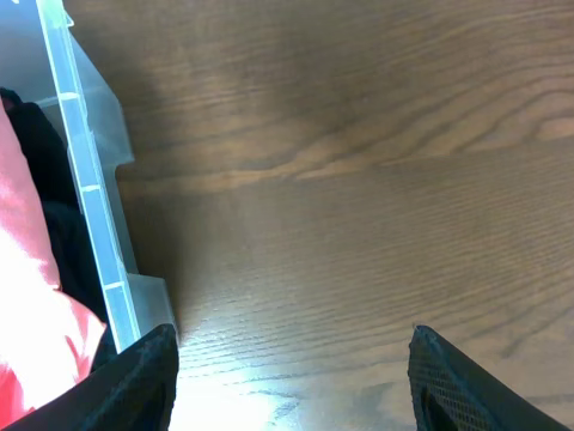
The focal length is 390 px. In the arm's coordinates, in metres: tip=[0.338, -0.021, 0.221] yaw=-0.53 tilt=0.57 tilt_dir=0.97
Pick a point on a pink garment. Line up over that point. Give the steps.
Pink garment: at (7, 335)
Where the gripper would land: (282, 295)
Error right in the picture ≈ -0.124 m
Error up in the picture ≈ -0.009 m
Picture right, in the arm's axes = (cos(yaw), sin(yaw)) = (cos(-0.53), sin(-0.53)) = (0.863, -0.506)
Picture up, in the arm's axes = (-sin(yaw), cos(yaw)) = (0.506, 0.863)
Move = error right × picture right + error up × picture up = -0.124 × (0.863, -0.506) + (-0.009) × (0.506, 0.863) = (-0.112, 0.055) m
New position = tip + move = (0.338, -0.021) + (-0.112, 0.055) = (0.226, 0.034) m
Length of the move = √((-0.112)² + 0.055²) = 0.125 m
Lined up before moving (within 0.02 m)? 0.125 ≥ 0.02, so no
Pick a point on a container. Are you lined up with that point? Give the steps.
Container: at (7, 34)
Where the gripper would land: (282, 295)
Error right in the picture ≈ -0.182 m
Error up in the picture ≈ 0.172 m
Picture right, in the arm's axes = (cos(yaw), sin(yaw)) = (cos(-0.53), sin(-0.53)) = (0.863, -0.506)
Picture up, in the arm's axes = (-sin(yaw), cos(yaw)) = (0.506, 0.863)
Move = error right × picture right + error up × picture up = -0.182 × (0.863, -0.506) + 0.172 × (0.506, 0.863) = (-0.070, 0.241) m
New position = tip + move = (0.338, -0.021) + (-0.070, 0.241) = (0.268, 0.220) m
Length of the move = √((-0.070)² + 0.241²) = 0.251 m
Lined up (within 0.02 m)? 0.251 ≥ 0.02, so no
